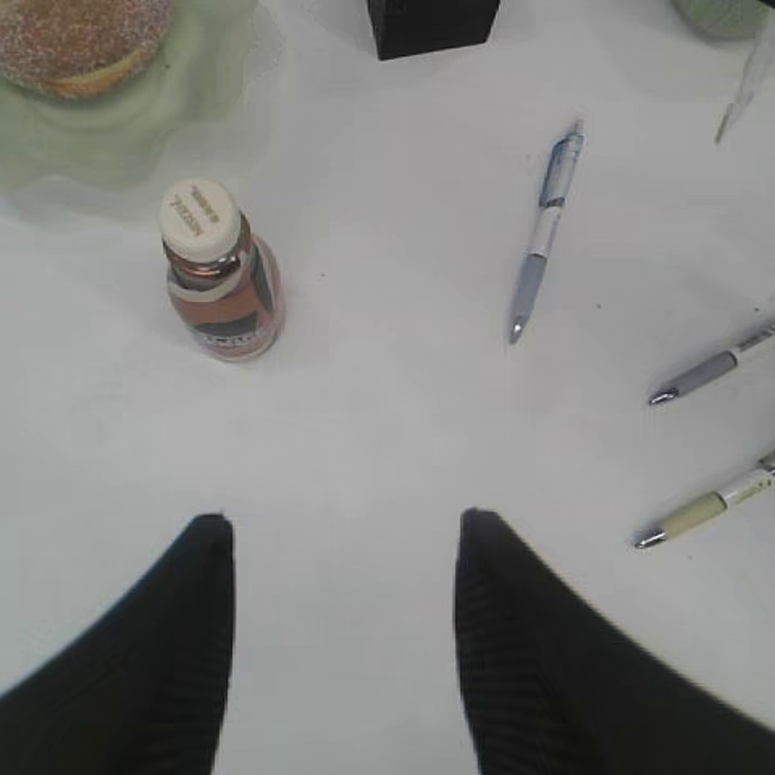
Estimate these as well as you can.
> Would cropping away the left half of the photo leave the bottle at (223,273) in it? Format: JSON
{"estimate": "no"}
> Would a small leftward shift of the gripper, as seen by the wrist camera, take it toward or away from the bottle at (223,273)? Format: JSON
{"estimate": "toward"}
